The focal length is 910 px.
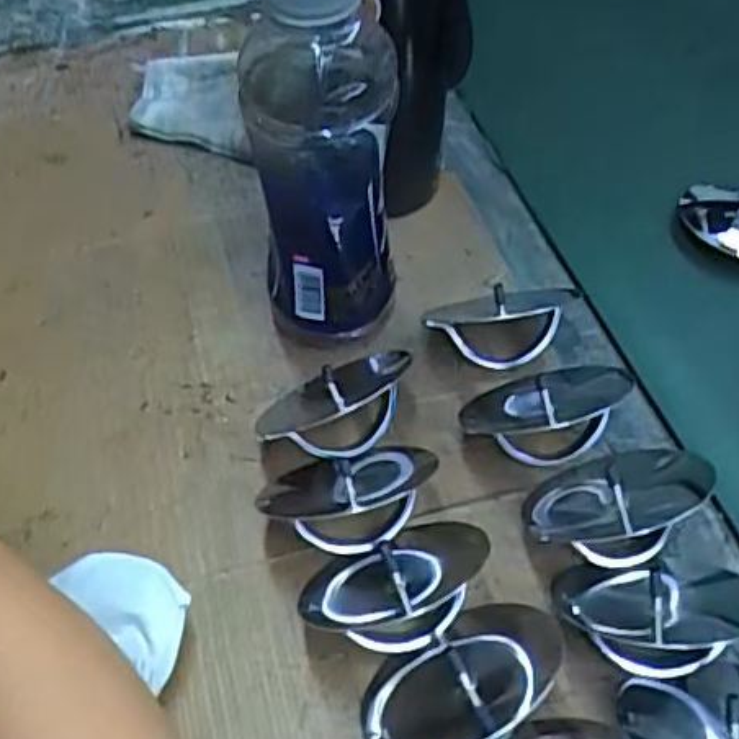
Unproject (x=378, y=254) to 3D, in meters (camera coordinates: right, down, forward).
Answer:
(0.005, -0.058, 0.458)

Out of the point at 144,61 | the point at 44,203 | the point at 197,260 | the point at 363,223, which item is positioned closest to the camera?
the point at 363,223

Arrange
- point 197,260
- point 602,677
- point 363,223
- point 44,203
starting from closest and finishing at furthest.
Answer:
point 602,677 < point 363,223 < point 197,260 < point 44,203

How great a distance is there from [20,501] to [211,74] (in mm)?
348

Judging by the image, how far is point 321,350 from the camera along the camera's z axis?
499mm

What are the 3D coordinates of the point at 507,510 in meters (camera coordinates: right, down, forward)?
(0.066, 0.067, 0.439)

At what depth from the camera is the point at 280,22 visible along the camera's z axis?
37.1cm

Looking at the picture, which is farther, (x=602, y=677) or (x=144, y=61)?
(x=144, y=61)

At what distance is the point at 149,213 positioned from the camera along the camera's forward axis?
57.8 centimetres

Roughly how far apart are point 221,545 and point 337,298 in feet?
0.45

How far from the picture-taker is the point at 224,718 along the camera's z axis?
0.38 meters

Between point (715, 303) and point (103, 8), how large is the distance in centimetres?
54.4

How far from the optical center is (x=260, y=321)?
507 mm

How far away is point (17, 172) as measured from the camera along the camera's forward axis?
2.048 feet

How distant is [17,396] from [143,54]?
0.32m

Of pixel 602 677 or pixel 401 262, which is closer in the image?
pixel 602 677

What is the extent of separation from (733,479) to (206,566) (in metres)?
0.26

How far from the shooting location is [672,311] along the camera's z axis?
0.55 meters

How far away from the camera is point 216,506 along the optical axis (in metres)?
0.45

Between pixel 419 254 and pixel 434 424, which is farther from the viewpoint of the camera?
pixel 419 254

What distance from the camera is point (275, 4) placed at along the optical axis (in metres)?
0.35

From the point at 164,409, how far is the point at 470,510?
0.17 metres

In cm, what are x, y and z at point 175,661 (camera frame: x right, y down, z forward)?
(-8.1, 12.1, 38.1)
